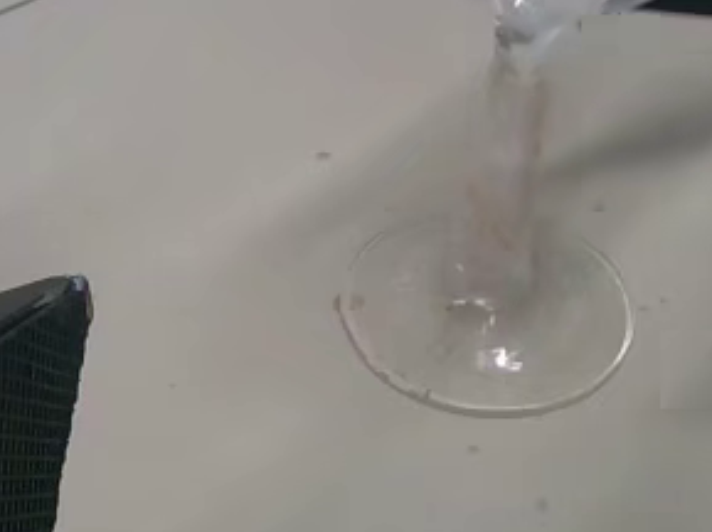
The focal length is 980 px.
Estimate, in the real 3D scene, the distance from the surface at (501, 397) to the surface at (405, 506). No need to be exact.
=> Approx. 0.03 m
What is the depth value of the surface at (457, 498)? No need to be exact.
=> Approx. 0.19 m
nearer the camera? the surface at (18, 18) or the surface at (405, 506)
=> The surface at (405, 506)
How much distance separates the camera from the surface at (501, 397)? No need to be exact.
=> Approx. 0.21 m
